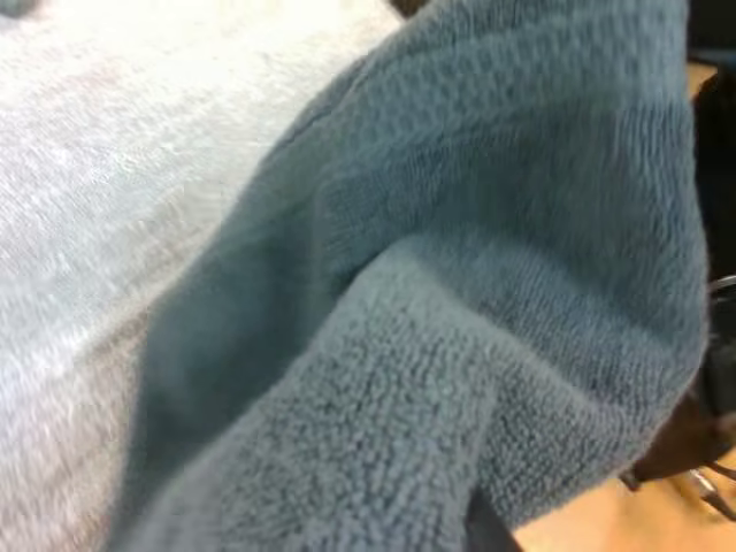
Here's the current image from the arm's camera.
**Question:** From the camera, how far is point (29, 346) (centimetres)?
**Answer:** 26.9cm.

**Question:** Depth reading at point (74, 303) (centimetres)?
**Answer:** 28.1cm.

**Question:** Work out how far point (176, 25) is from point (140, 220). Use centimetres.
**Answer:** 10.2cm.

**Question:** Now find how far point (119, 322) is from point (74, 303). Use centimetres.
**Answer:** 1.8cm.

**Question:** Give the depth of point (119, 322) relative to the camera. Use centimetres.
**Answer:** 28.7cm.

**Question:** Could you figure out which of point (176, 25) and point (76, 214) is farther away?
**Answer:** Point (176, 25).

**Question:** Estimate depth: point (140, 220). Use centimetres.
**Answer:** 30.3cm.

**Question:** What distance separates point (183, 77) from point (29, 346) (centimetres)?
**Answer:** 14.3cm.

